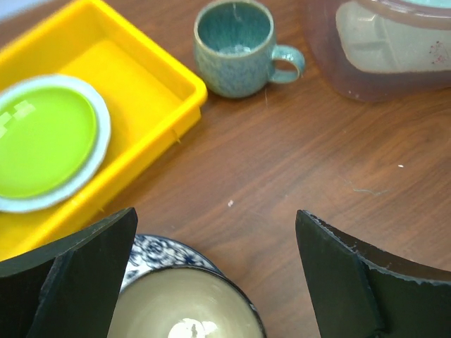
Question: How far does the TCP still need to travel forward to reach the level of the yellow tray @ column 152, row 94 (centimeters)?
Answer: Projected onto the approach axis, the distance from the fingertips to the yellow tray @ column 152, row 94 comes to 25.8 cm.

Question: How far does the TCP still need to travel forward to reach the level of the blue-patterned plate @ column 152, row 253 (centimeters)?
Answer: Projected onto the approach axis, the distance from the fingertips to the blue-patterned plate @ column 152, row 253 comes to 3.9 cm.

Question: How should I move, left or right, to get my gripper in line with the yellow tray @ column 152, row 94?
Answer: The yellow tray @ column 152, row 94 lies to the gripper's left.

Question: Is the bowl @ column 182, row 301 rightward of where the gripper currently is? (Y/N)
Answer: N

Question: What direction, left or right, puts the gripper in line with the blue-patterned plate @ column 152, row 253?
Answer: Relative to the gripper, the blue-patterned plate @ column 152, row 253 is on the left.

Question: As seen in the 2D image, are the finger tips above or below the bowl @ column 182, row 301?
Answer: The finger tips appear above the bowl @ column 182, row 301 in the 2D image.

